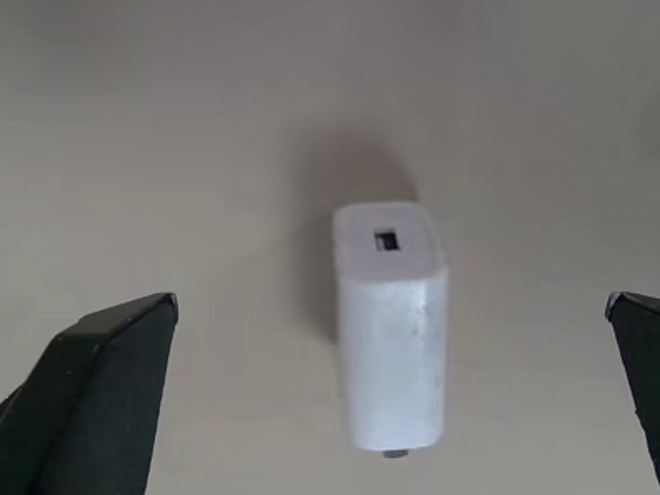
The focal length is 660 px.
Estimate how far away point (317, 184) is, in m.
0.150
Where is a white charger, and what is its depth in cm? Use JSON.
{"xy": [392, 329], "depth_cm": 12.9}
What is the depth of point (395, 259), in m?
0.128
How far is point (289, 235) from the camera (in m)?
0.156
